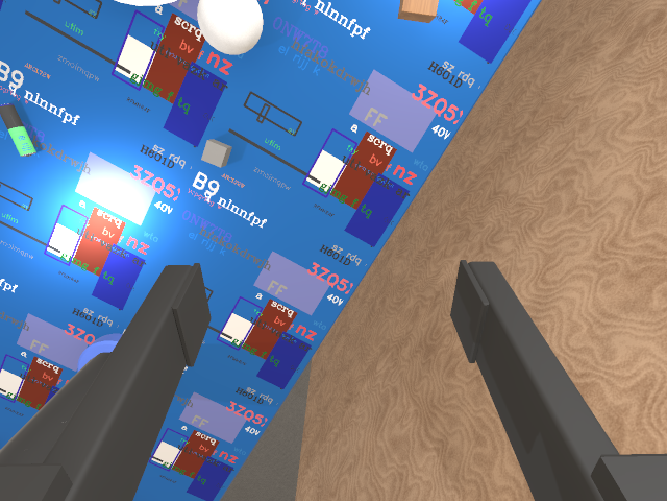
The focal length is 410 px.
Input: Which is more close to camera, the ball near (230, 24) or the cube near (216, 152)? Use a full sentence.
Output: Comparing the ball near (230, 24) and the cube near (216, 152), the smaller distance from the camera belongs to the ball.
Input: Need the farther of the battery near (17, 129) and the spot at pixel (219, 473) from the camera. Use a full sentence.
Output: Looking at the battery near (17, 129) and the spot at pixel (219, 473), the one further back is the spot at pixel (219, 473).
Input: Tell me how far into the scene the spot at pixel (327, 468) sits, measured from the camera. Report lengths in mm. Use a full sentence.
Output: The distance from the camera to the spot at pixel (327, 468) is 695 mm.
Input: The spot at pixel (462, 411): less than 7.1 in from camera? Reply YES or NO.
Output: NO
